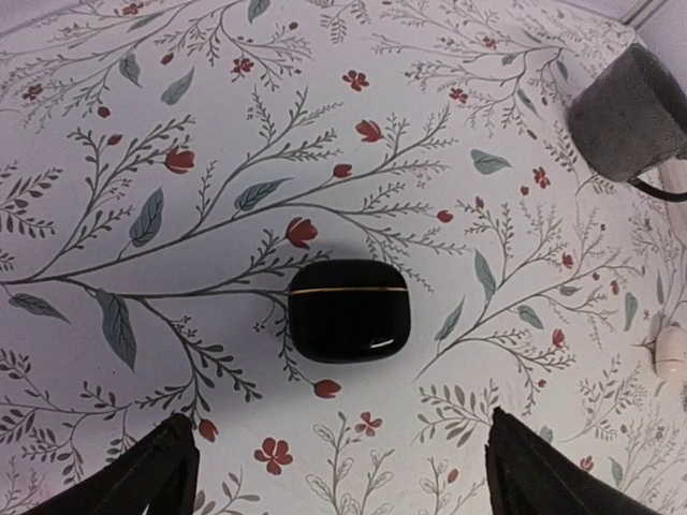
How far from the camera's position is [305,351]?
0.146 meters

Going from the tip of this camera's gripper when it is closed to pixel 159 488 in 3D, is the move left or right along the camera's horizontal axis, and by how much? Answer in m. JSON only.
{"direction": "left", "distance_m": 0.043}

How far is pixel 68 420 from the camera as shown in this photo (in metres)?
0.125

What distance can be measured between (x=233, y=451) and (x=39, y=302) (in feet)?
0.389

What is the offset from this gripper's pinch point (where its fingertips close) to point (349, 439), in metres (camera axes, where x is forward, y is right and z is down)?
(0.060, 0.004, 0.034)

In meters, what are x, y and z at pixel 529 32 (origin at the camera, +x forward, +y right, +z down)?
(0.287, 0.189, -0.220)

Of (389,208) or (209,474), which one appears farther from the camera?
(389,208)

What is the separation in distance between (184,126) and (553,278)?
236 millimetres

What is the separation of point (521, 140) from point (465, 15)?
136 mm

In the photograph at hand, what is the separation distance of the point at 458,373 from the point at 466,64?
21.9 centimetres

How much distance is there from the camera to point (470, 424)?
0.167m

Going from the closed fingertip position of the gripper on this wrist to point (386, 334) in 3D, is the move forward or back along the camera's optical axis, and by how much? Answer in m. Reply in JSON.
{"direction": "forward", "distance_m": 0.058}

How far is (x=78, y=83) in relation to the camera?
17.1 cm

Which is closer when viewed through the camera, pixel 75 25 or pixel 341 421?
pixel 341 421

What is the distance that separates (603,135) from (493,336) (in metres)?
0.181

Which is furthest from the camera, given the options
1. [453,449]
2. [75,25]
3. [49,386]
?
[75,25]

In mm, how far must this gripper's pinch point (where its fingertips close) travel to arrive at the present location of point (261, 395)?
68

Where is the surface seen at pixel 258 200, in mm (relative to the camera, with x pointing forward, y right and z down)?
(176, -40, -26)

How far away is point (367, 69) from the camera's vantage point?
8.55 inches

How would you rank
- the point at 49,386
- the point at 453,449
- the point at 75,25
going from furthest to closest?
1. the point at 75,25
2. the point at 453,449
3. the point at 49,386

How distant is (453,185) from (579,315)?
120mm

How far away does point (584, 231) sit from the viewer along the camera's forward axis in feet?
0.733

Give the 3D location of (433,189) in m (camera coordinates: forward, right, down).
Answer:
(0.201, 0.052, -0.036)

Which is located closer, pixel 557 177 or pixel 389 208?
pixel 389 208

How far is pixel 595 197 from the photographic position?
23.7 cm

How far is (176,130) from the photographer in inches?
6.96

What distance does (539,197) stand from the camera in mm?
220
